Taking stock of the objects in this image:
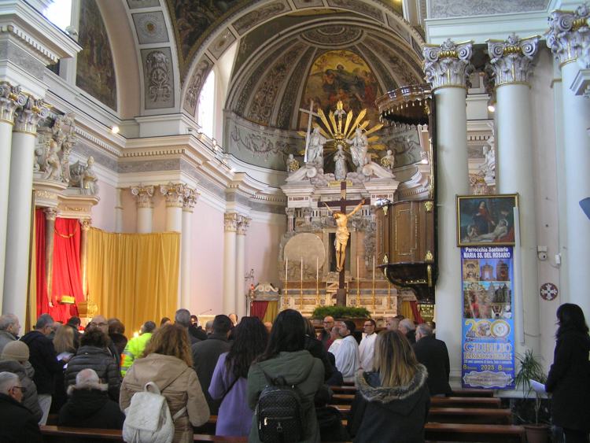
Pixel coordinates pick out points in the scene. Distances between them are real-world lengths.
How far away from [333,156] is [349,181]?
1795mm

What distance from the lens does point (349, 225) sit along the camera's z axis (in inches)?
890

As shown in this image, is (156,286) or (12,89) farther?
(156,286)

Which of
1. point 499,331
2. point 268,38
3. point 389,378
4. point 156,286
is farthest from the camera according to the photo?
point 268,38

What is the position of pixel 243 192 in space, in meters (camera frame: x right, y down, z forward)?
(-1.75, -0.99, 22.97)

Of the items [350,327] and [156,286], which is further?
[156,286]

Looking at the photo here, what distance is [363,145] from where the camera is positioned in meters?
23.5

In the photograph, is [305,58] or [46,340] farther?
[305,58]

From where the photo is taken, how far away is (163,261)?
17.5 metres

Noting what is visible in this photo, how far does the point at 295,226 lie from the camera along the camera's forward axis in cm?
2369

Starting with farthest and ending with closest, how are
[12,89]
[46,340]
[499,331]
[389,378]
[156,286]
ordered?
[156,286], [12,89], [499,331], [46,340], [389,378]

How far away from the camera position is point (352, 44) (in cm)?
2352

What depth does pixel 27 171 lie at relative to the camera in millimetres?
11344

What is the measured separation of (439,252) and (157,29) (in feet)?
38.7

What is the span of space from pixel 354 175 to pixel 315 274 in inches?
146

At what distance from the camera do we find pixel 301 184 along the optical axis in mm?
23625

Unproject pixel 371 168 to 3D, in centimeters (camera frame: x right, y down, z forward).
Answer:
(263, -180, 2311)

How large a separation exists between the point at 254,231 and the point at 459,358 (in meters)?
15.6

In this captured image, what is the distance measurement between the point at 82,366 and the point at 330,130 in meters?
19.6

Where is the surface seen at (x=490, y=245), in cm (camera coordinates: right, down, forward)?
(262, 33, 905)

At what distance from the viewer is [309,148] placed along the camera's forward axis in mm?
24141

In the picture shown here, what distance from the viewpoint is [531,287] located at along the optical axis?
29.1 feet

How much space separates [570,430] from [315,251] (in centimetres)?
1765
